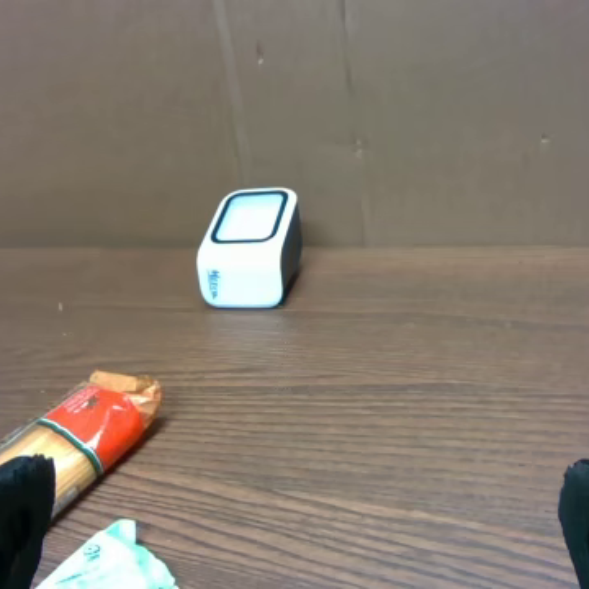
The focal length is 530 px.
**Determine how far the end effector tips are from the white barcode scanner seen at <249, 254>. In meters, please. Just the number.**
0.434

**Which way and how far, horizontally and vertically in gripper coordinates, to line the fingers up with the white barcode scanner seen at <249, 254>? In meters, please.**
left: 0.057 and down: 0.111

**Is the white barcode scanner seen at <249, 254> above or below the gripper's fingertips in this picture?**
above

